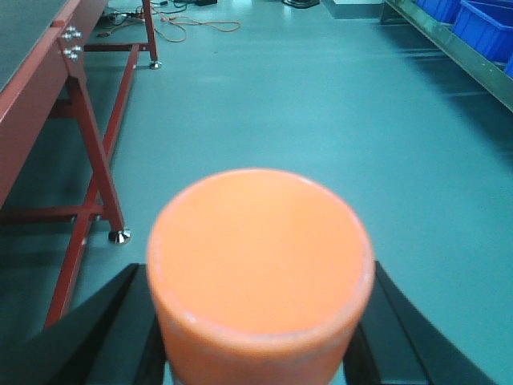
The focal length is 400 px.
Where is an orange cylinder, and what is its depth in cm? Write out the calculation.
Position in the image: (260, 261)
Opposite edges: (148, 277), (373, 277)
Apparent size = 373 - 148 = 225 px
Actual size: about 4.7 cm
Depth = focal length * actual size / apparent size = 400 * 4.7 / 225 = 8.4 cm
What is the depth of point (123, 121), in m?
1.908
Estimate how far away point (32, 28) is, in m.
0.887
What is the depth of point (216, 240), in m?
0.091
